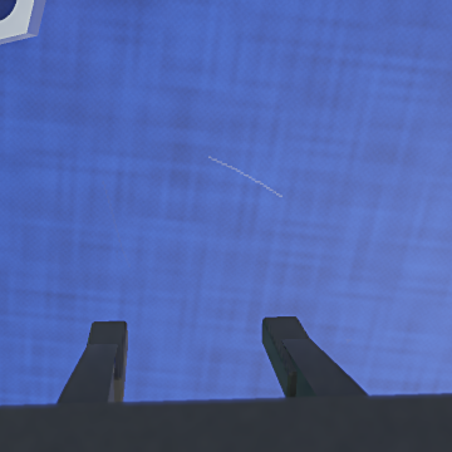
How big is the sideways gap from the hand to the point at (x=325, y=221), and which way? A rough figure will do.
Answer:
Right: 6 centimetres
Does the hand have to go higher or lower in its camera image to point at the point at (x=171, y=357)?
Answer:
Down
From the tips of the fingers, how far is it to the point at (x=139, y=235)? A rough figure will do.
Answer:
10 centimetres
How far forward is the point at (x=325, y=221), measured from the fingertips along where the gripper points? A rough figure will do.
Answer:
9 centimetres
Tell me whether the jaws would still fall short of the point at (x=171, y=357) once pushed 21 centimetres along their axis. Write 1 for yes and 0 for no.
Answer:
0
